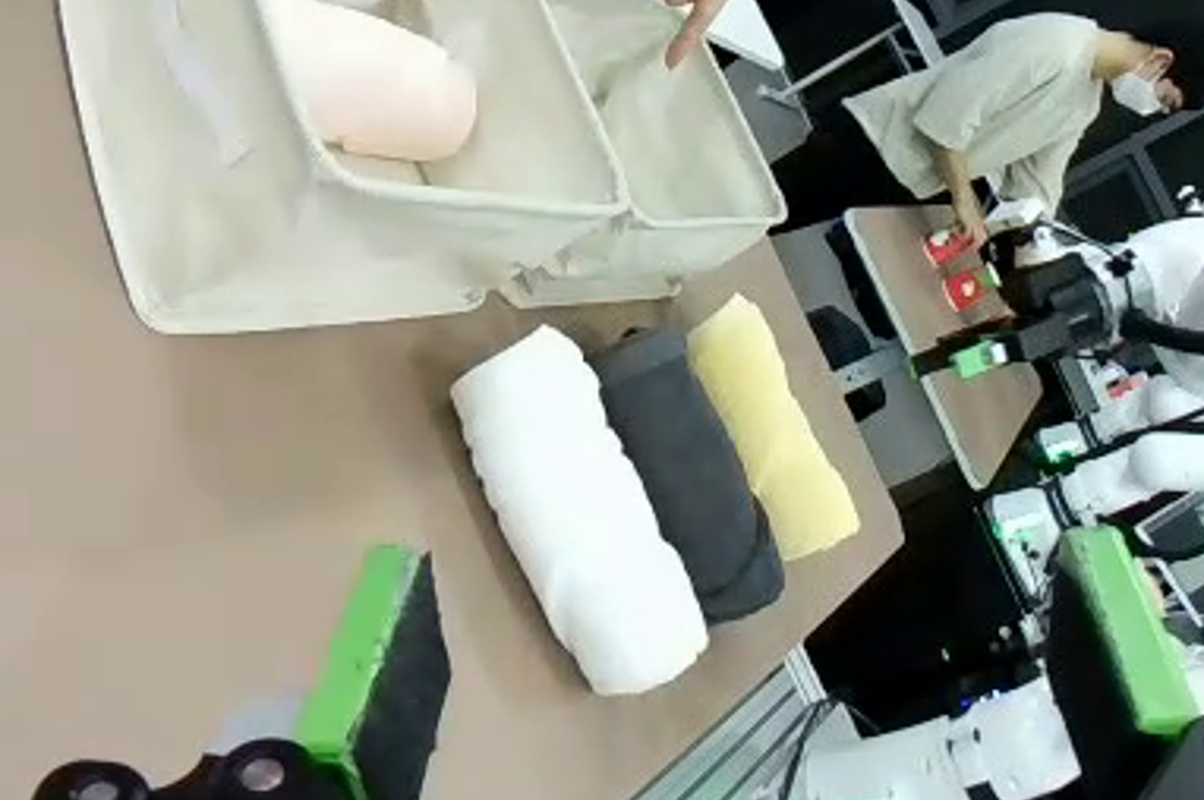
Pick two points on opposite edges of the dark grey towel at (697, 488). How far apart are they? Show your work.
True size ≈ 20.1 cm
Endpoints: (627, 339), (755, 610)
Size in pixels = √((755 - 627)² + (610 - 339)²) = 300 px
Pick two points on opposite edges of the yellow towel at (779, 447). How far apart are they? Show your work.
True size ≈ 21.0 cm
Endpoints: (716, 313), (827, 547)
Size in pixels = √((827 - 716)² + (547 - 313)²) = 259 px
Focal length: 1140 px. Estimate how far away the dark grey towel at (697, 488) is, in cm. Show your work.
Depth = focal length · true size / size in pixels = 1140 · 20.1 / 300 = 76.4 cm
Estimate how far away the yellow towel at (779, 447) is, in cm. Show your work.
Depth = focal length · true size / size in pixels = 1140 · 21.0 / 259 = 92.4 cm
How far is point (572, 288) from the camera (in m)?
0.823
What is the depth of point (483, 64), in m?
0.722
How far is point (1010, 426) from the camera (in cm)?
241.1
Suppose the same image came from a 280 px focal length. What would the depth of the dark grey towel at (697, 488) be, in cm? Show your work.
Depth = focal length · true size / size in pixels = 280 · 20.1 / 300 = 18.8 cm
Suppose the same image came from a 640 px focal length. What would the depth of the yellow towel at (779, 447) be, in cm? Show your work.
Depth = focal length · true size / size in pixels = 640 · 21.0 / 259 = 51.9 cm
